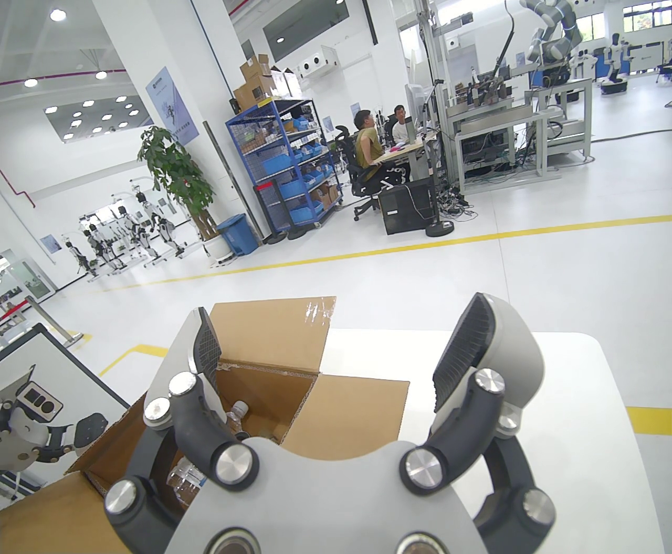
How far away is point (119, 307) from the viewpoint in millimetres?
3554

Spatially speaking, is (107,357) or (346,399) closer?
(346,399)

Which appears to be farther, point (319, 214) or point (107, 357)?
point (319, 214)

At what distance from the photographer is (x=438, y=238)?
86.39 inches

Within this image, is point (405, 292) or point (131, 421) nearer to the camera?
point (131, 421)

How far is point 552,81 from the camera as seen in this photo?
2.508 metres

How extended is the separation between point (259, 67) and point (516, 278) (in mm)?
3594

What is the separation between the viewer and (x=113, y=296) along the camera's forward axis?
4061mm

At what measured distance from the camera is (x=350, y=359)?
1.811ft

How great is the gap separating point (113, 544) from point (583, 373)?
24.84 inches

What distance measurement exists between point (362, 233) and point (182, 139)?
279.6cm

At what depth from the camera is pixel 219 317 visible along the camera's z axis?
1.663 ft

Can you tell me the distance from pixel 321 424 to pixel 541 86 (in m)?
4.093

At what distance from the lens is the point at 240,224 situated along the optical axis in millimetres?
3693

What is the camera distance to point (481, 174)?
121.86 inches

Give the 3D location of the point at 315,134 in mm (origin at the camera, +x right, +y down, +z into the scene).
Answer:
(-234, -2300, 4062)

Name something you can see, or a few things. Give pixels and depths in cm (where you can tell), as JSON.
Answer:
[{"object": "box", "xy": [262, 387], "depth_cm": 42.3}, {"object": "clear bottle", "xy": [238, 409]}]

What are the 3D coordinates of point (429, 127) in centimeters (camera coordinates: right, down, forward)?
(122.7, -183.4, 303.0)
